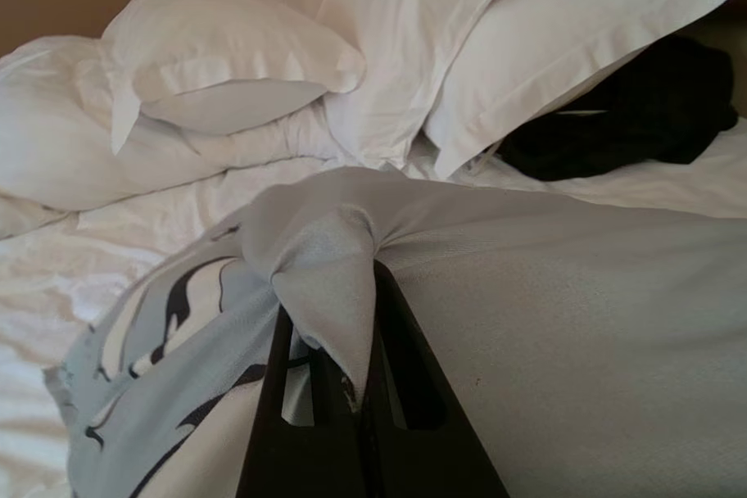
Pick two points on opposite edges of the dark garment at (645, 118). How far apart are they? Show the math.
True size ≈ 35.9 cm
Opposite edges: (547, 180), (731, 66)
Apparent size = √((731 - 547)² + (180 - 66)²) = 216 px
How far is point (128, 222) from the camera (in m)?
0.96
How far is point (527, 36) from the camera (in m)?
0.77
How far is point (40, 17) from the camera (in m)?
1.88
